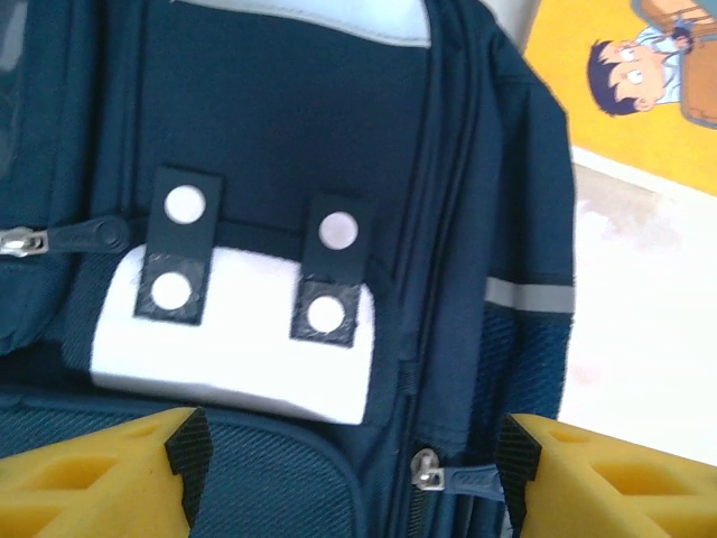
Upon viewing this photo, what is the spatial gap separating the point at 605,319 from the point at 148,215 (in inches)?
8.58

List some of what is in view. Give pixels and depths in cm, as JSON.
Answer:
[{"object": "backpack", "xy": [281, 147], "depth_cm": 17.1}]

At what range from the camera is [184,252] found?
0.550 ft

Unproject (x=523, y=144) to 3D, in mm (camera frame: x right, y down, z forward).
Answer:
(72, -54, 184)

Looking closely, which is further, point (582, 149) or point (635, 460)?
point (582, 149)

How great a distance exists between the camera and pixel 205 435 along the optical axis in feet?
0.308

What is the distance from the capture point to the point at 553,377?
174mm

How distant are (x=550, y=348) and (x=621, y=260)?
8.6 centimetres

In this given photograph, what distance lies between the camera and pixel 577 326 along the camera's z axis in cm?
22.0

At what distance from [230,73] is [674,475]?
0.572 ft

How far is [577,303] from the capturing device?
0.221 meters

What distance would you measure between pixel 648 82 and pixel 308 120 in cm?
17.5

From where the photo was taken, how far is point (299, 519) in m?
0.160

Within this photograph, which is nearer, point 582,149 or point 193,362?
point 193,362

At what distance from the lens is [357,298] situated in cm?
17.5

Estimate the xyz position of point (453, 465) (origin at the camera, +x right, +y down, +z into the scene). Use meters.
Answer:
(0.040, 0.075, 0.170)

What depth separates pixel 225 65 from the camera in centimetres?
16.6
